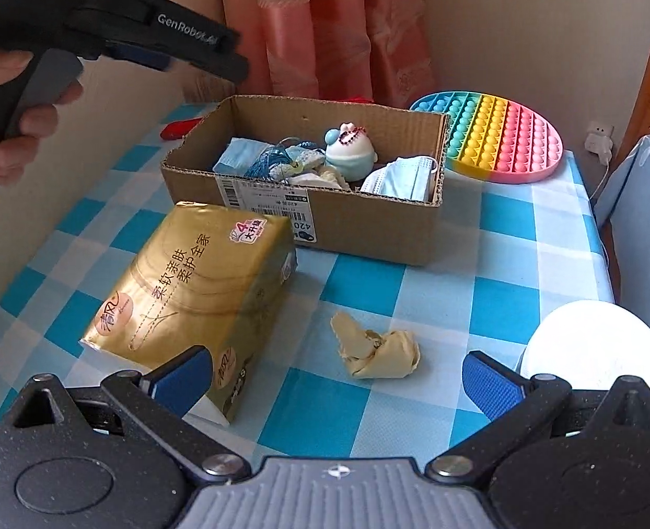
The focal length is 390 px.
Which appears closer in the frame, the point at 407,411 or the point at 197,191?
the point at 407,411

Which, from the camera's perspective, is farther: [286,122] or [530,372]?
[286,122]

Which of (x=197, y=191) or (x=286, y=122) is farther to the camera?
(x=286, y=122)

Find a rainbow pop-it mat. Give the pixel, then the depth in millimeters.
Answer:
[499, 138], 408 millimeters

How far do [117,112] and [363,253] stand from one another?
14.98 inches

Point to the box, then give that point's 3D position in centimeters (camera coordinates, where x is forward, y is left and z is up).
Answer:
[379, 222], at (27.5, -3.8, 3.0)

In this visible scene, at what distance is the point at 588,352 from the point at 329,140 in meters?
0.28

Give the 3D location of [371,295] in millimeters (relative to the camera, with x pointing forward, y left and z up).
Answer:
(290, -35, -23)

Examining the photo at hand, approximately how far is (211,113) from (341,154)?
13.8 cm

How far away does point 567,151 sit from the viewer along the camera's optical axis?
41.0 centimetres

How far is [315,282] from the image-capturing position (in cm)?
30.0

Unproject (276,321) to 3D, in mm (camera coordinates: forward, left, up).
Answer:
(277, 35, -41)

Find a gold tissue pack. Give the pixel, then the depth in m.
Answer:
(190,285), 0.226 m

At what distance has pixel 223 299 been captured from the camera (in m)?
0.22

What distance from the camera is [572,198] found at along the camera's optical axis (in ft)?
1.16

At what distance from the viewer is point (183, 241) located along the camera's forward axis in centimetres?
25.2

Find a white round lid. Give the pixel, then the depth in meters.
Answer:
(598, 353), 0.164 meters

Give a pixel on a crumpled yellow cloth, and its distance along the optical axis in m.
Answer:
(376, 345), 0.229 m

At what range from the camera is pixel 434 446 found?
21.0cm

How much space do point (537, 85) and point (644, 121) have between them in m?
0.34

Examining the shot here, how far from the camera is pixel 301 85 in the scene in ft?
1.80

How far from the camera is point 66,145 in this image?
368mm
